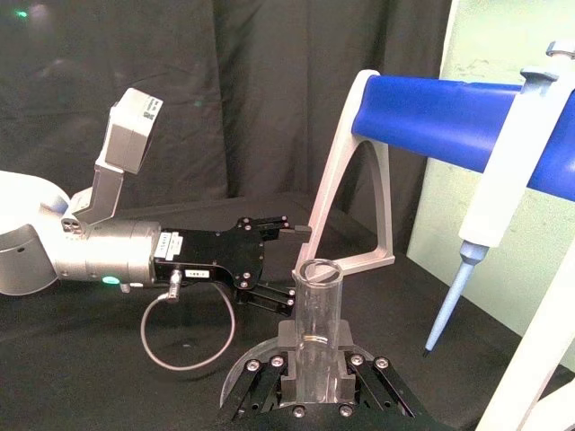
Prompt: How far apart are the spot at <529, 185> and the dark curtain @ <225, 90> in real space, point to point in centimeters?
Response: 58.9 cm

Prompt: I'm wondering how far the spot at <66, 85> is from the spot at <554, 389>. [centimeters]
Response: 79.9 cm

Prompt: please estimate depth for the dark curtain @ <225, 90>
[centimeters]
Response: 70.3 cm

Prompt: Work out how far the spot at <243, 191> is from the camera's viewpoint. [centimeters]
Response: 81.5 cm

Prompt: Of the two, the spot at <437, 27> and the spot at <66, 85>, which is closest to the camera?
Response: The spot at <66, 85>

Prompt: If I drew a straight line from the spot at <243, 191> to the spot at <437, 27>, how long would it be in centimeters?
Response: 54.9 cm

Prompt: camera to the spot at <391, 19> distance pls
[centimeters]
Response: 73.0 cm

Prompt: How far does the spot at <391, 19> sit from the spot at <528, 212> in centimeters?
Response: 47.8 cm

